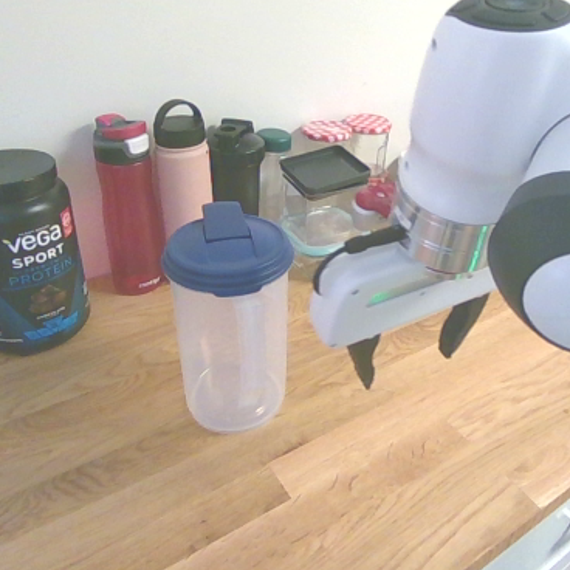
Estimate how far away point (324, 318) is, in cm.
44.2
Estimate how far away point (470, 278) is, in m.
0.480
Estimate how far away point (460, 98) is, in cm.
33.9
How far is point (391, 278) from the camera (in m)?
0.427
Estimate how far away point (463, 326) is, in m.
0.546
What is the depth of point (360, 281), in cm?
41.4
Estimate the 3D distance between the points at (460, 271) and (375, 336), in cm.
10.6
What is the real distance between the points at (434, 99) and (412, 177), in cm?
6.4
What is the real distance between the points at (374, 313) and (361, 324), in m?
0.013
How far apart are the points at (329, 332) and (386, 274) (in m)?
0.062
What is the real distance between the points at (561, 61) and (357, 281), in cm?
19.2
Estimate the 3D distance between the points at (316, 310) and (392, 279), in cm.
6.6
